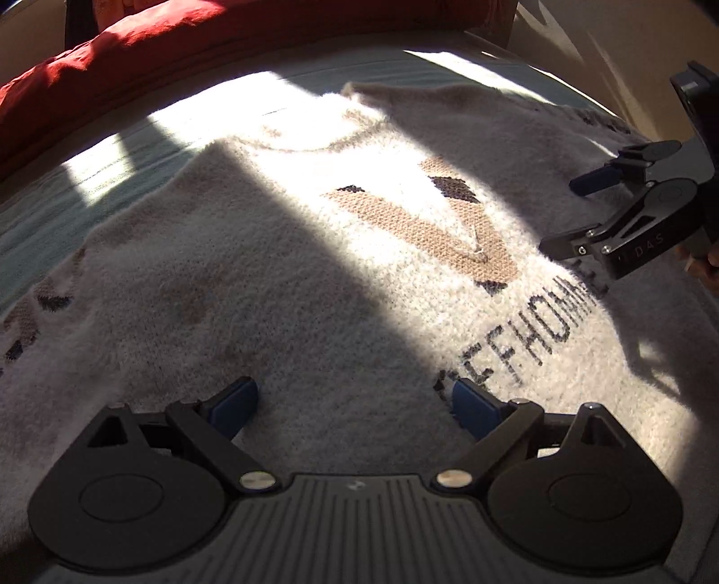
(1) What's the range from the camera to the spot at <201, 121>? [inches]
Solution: 12.3 inches
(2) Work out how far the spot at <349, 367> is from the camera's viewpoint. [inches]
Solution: 6.1 inches
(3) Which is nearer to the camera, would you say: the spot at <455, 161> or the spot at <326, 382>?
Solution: The spot at <326, 382>
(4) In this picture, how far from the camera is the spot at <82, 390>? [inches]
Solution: 5.3 inches
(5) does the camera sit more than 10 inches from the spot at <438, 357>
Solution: No
